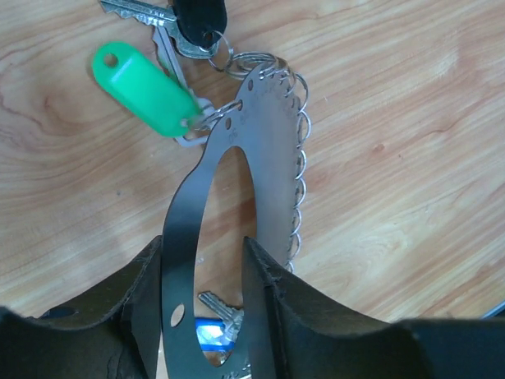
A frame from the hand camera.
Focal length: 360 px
- Should the jaws be shifted right to match up with the green tag seen at column 146, row 89?
- no
- How close are the fingertips to the dark-headed key seen at column 198, row 20, distance-wise?
- 9.4 cm
- How far laterally do the gripper fingers have to travel to be aligned with the blue tag seen at column 209, row 335?
- right: 0.3 cm
- Ignoring left-right and up-down, how far ahead of the fingers along the gripper's axis is the green tag seen at column 146, row 89?
- 5.0 cm
